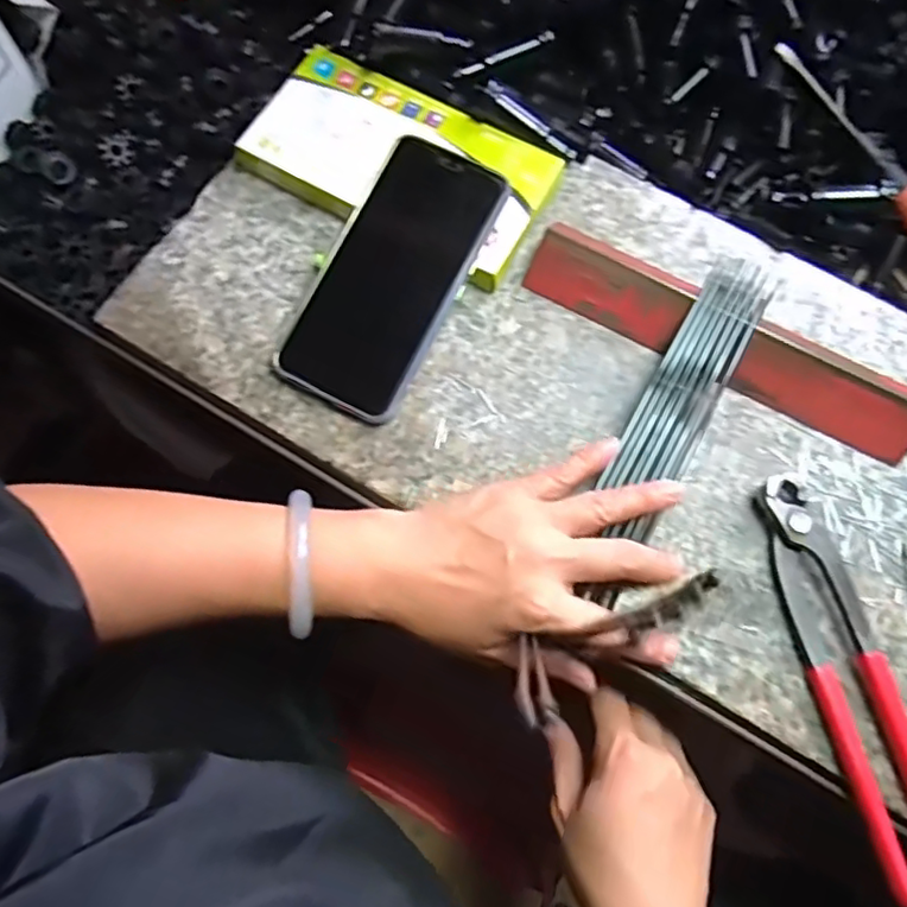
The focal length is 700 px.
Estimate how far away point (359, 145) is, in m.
0.406
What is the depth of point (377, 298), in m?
0.384
